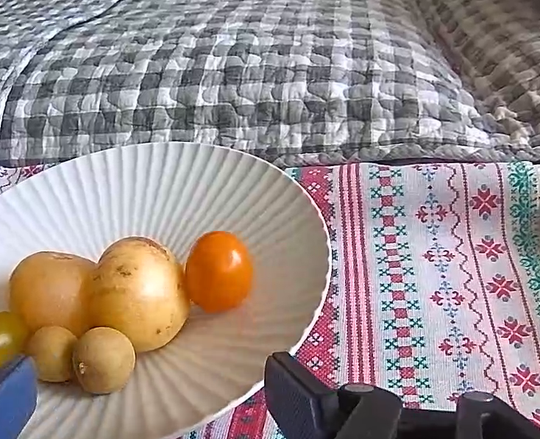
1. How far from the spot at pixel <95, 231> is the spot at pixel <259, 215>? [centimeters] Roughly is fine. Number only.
10
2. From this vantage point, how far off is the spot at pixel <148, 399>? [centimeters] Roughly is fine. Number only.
21
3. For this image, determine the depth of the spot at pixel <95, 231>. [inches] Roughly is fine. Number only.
12
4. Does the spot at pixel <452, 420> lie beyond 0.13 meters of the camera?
nope
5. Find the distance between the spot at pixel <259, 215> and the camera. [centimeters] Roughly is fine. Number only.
28
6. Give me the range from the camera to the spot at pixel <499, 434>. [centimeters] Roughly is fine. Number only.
8
